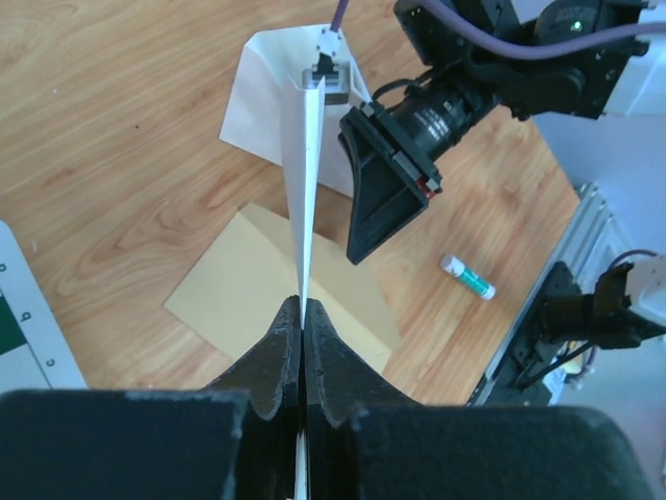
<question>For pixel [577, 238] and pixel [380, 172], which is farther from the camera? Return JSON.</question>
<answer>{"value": "pixel [577, 238]"}</answer>
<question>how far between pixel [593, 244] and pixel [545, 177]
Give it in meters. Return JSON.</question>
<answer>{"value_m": 0.153}</answer>
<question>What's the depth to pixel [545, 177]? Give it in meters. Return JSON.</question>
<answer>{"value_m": 0.736}</answer>
